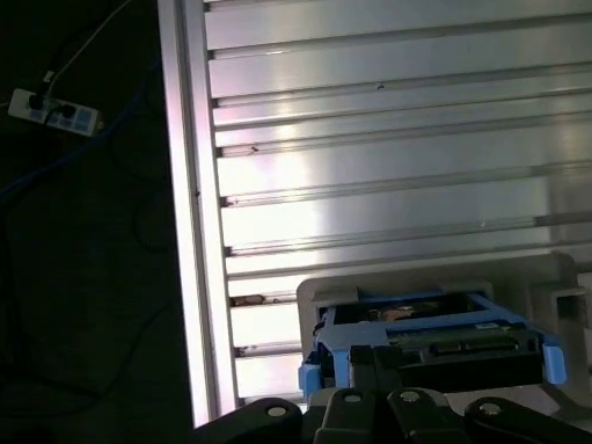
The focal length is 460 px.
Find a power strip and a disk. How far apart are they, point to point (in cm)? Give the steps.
Power strip: pixel (58, 110), depth: about 119.3 cm
Disk: pixel (462, 341), depth: about 21.5 cm
Difference across the image: about 85.3 cm
Depth difference = 119.3 - 21.5 = 97.8 cm
Distance = sqrt(difference across the image^2 + depth difference^2) = sqrt(85.3^2 + 97.8^2) = 129.8 cm
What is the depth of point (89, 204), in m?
1.20
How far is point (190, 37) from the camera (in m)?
0.37
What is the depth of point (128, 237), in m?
1.19
